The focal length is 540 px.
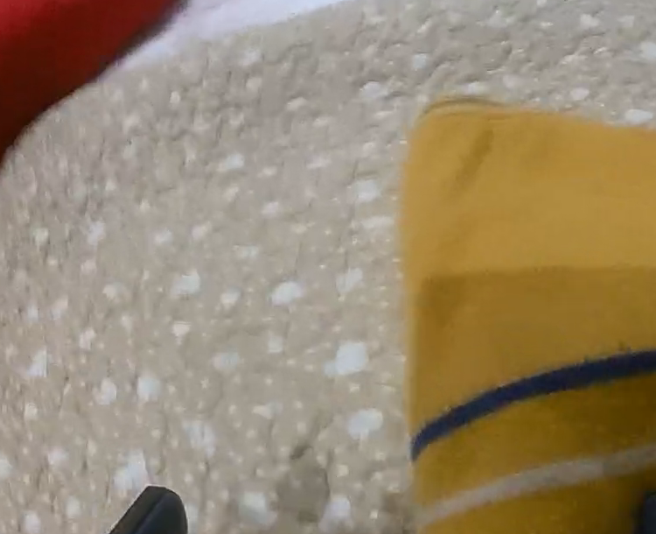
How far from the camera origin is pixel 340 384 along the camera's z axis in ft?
0.604

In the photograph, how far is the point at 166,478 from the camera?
181 mm

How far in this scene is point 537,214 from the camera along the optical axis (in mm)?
152

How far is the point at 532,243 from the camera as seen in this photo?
144mm

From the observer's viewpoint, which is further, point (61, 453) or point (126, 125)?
point (126, 125)

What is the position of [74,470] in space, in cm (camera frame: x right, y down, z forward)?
(-11.0, 8.0, 19.8)

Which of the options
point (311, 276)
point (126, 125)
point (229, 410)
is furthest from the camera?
point (126, 125)

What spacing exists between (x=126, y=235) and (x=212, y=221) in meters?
0.059

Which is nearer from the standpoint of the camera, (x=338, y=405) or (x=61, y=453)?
(x=338, y=405)

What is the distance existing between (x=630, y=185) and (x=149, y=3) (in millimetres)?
628

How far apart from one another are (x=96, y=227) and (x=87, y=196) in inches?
1.44

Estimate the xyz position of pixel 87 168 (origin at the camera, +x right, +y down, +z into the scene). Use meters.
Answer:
(-0.171, -0.072, 0.351)

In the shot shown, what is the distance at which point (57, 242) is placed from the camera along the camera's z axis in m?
0.314

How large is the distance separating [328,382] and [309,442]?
0.024 metres

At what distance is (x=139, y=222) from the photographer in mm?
300

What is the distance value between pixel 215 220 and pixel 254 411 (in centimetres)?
12.0

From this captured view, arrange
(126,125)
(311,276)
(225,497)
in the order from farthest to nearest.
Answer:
(126,125), (311,276), (225,497)

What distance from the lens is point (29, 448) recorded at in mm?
213

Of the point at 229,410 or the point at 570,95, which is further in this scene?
the point at 570,95

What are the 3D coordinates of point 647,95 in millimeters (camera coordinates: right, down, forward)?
(164, -97, 239)

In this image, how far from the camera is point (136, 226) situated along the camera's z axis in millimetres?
298

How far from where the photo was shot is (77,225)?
31.8 cm

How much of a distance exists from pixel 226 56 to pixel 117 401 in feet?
0.866
